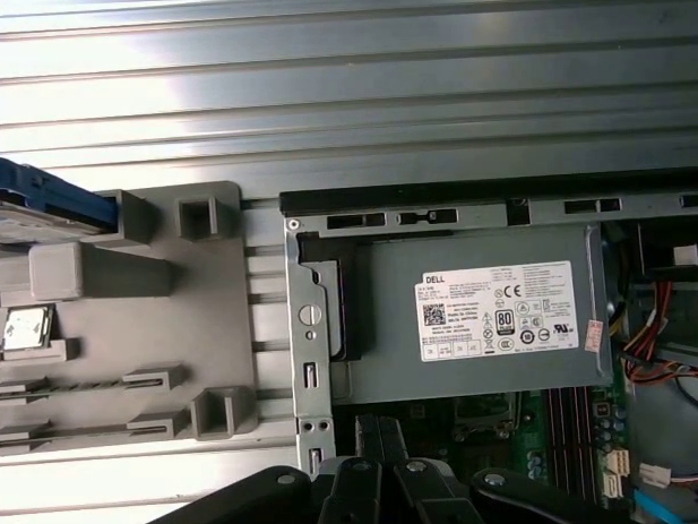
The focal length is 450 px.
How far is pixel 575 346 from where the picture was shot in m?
0.216

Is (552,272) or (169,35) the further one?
(169,35)

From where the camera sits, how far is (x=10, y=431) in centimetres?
33.8

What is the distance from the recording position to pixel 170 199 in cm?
36.9

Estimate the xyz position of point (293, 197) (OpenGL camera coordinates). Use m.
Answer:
(-0.025, 0.029, -0.204)

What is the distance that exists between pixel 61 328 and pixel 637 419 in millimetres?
479

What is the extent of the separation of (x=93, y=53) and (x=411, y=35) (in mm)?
273

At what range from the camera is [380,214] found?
0.683ft

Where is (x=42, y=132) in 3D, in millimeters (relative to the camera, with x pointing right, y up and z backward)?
(-261, 110, -376)

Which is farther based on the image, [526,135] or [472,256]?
[526,135]

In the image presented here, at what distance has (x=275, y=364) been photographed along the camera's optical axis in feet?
1.208

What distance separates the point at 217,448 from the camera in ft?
1.194

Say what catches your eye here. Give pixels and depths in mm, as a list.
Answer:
- grey moulded holder [200,317]: 364 mm
- disk [41,205]: 249 mm
- white label [482,317]: 216 mm

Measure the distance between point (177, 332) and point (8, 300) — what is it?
136 millimetres

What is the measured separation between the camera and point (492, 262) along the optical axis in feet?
0.713

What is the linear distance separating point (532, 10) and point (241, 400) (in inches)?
16.07

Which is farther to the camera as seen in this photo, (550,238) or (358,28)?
(358,28)

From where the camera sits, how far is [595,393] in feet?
1.152
